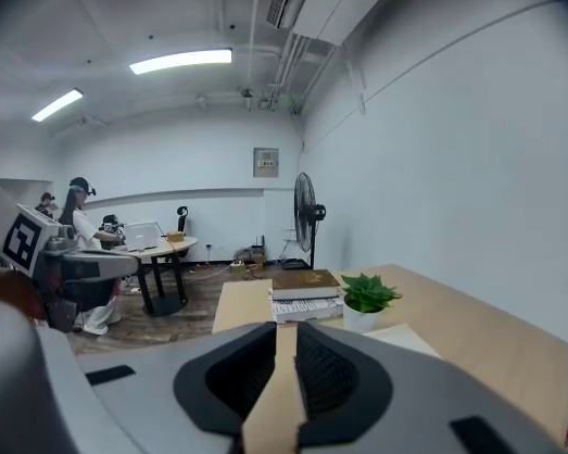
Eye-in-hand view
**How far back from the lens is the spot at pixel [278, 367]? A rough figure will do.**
0.3 m

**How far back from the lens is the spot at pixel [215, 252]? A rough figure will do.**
2.9 m

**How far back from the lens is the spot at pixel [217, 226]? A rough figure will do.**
2.8 m

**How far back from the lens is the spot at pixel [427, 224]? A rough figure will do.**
0.8 m

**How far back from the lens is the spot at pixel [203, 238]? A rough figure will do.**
2.8 m

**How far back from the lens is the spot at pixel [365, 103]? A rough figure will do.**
1.2 m

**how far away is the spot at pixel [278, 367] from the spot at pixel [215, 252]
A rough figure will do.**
2.9 m

